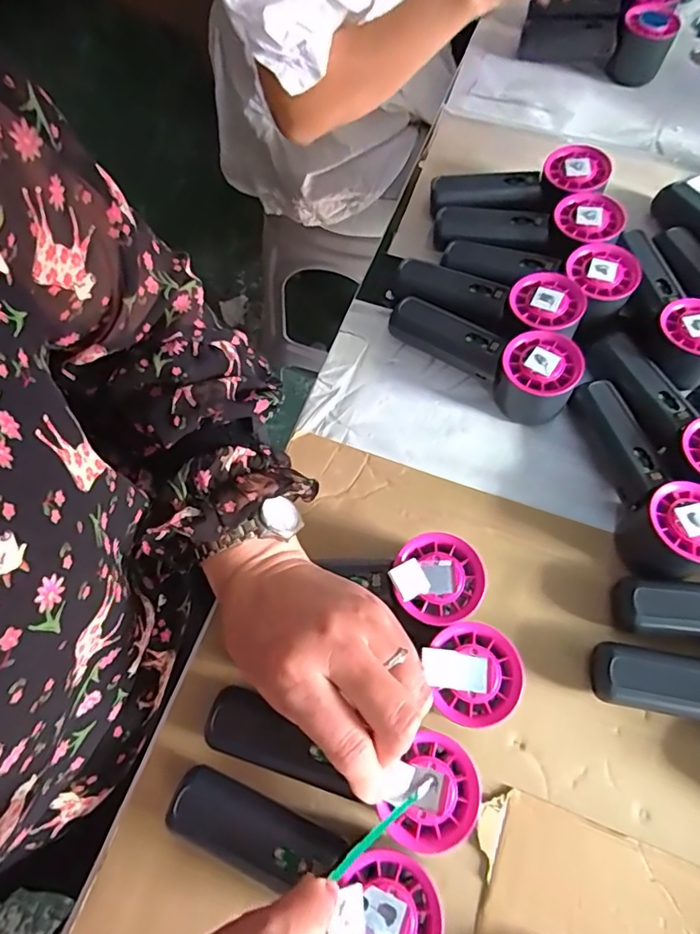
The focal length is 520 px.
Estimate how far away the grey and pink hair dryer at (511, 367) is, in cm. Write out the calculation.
Opposite edges: (389, 329), (582, 378)
Physical size ~ 16.0 cm
Apparent size = sqrt((582 - 389)**2 + (378 - 329)**2) = 199 px
Depth = focal length * physical size / apparent size = 520 * 16.0 / 199 = 41.8 cm
